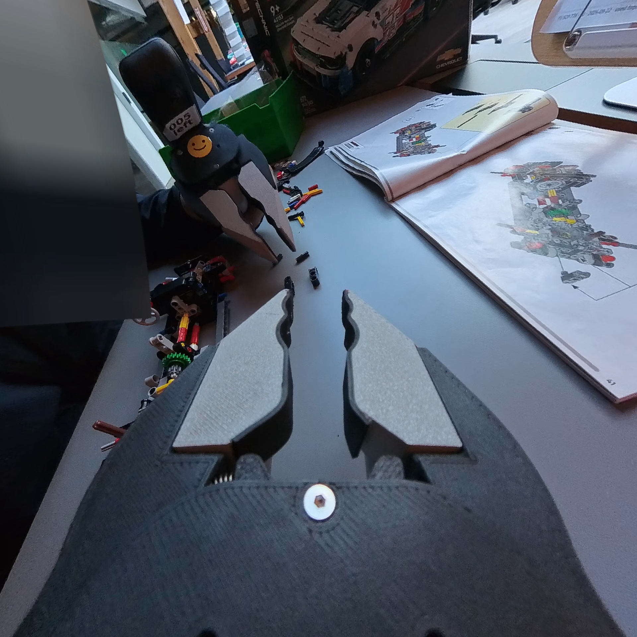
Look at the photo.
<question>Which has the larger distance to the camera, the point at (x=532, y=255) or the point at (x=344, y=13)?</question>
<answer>The point at (x=344, y=13)</answer>
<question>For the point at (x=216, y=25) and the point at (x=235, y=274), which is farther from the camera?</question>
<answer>The point at (x=216, y=25)</answer>
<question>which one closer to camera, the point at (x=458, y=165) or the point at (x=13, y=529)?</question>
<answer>The point at (x=13, y=529)</answer>
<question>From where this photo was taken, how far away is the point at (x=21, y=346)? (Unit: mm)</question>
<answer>About 264mm</answer>
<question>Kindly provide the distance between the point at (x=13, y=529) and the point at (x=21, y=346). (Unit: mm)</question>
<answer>About 157mm</answer>
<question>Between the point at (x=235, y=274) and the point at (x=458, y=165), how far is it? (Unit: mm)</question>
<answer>About 286mm</answer>
